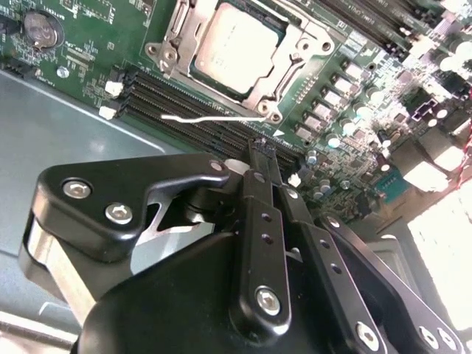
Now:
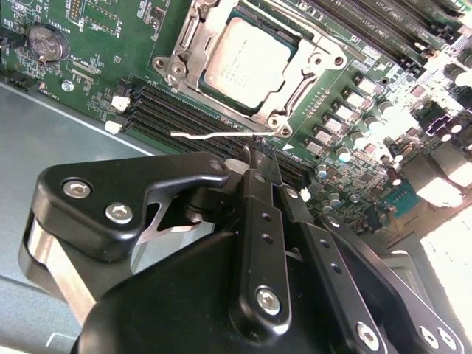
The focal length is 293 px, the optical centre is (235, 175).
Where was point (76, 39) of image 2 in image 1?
[70, 25]
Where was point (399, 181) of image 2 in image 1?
[387, 167]
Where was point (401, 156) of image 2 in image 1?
[389, 142]
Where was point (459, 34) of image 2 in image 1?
[442, 18]
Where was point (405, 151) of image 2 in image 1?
[393, 137]
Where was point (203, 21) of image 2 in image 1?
[193, 6]
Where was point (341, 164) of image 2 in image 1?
[331, 151]
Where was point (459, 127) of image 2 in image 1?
[445, 112]
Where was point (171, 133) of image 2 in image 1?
[162, 117]
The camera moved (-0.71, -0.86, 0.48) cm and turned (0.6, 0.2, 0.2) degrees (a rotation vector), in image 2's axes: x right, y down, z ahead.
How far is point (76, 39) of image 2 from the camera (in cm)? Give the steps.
Same point in image 1: (70, 25)
Lens distortion: small
Corrected for the turn = (70, 25) rotated by (-0.6, -0.2, -0.2) degrees = (69, 29)
Disparity in y = 29 − 39 = -10 px
Pixels from centre = 29 − 175 = -146 px
Depth = (focal length × move down − pixels from centre × move ahead) ÷ disparity = (293 × (-0.86) − (-146) × 0.48) ÷ (-10) = (-251.98 − (-70.08)) ÷ (-10) = -181.9 ÷ (-10) = 18.2 cm
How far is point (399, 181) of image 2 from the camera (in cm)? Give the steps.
Same point in image 1: (387, 167)
Lens distortion: small
Corrected for the turn = (387, 167) rotated by (-0.6, -0.2, -0.2) degrees = (386, 170)
Disparity in x = 386 − 399 = -13 px
Pixels from centre = 386 − 235 = 151 px
Depth = (focal length × move right − pixels from centre × move ahead) ÷ disparity = (293 × (-0.71) − 151 × 0.48) ÷ (-13) = (-208.03 − 72.48) ÷ (-13) = -280.51 ÷ (-13) = 21.6 cm
